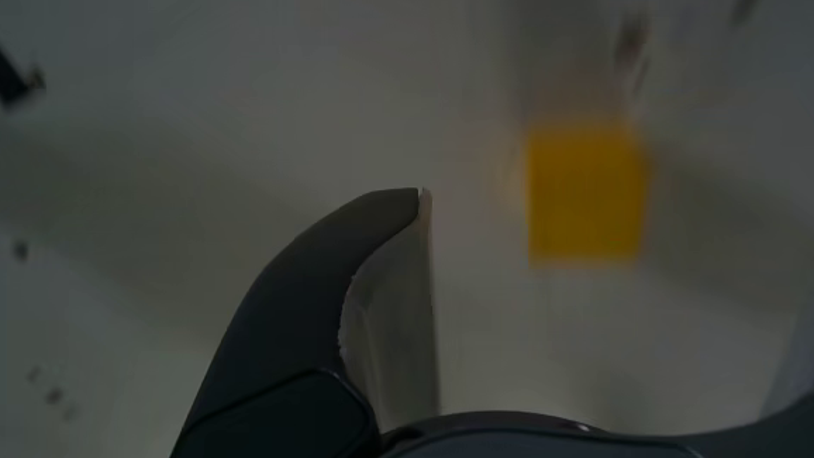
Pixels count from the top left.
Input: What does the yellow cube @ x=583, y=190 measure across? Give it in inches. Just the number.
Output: 1.7
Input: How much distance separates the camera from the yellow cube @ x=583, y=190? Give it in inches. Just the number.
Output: 7.7
